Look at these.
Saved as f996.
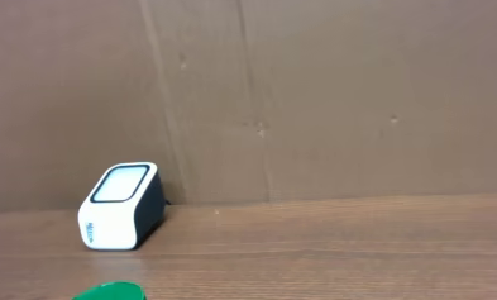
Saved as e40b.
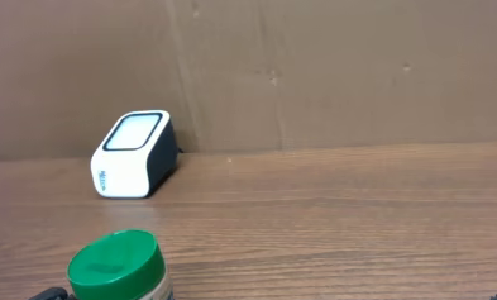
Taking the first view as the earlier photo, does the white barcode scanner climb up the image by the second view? yes
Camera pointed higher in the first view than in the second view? yes
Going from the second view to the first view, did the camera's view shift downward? no
